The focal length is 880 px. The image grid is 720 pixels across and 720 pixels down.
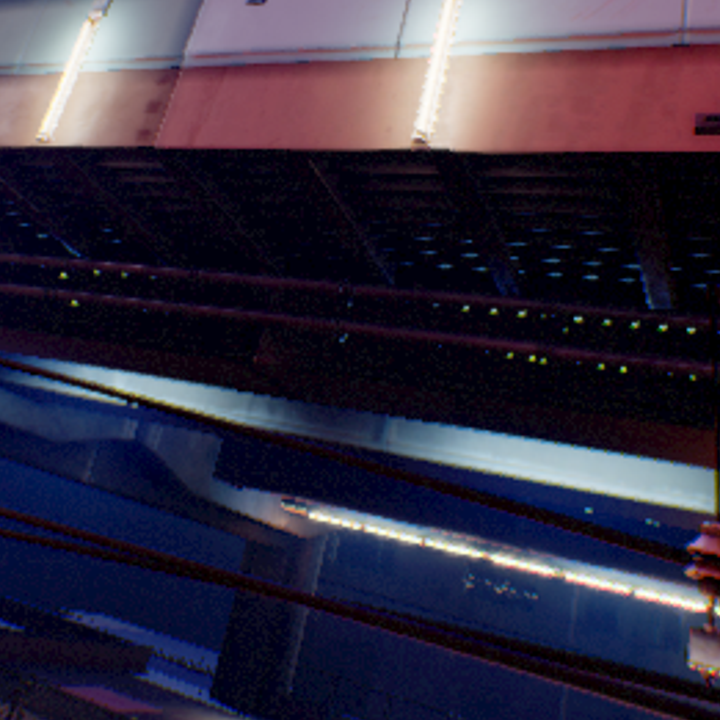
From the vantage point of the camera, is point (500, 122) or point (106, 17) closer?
point (500, 122)

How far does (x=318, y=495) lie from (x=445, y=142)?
73.6 ft

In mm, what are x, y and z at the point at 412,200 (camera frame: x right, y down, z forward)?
(602, -1935, 10280)

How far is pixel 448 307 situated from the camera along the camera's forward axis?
38.5 feet

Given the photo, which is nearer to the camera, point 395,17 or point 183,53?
point 395,17

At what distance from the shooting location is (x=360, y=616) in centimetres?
261

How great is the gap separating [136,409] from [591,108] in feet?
48.9

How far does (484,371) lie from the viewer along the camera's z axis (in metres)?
11.3

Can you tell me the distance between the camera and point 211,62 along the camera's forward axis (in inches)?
392

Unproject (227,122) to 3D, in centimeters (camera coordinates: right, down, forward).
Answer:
(-150, -270, 956)

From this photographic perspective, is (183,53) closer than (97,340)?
Yes

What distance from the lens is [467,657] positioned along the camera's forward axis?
158 feet

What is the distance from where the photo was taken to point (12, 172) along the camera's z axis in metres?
12.3

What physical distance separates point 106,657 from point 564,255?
114ft

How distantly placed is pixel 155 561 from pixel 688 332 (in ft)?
28.3

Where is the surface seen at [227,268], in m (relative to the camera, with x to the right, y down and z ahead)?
(-2.02, -1.45, 13.24)

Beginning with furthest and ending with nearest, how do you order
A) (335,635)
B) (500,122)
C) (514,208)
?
1. (335,635)
2. (514,208)
3. (500,122)

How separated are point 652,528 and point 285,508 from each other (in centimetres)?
1527

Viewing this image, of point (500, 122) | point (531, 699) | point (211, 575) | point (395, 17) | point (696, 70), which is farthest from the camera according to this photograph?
point (531, 699)

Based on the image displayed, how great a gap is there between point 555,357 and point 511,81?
11.8ft

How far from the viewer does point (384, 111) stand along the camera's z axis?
882 centimetres

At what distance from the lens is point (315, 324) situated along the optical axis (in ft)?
39.3

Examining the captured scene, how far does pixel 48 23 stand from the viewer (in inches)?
445
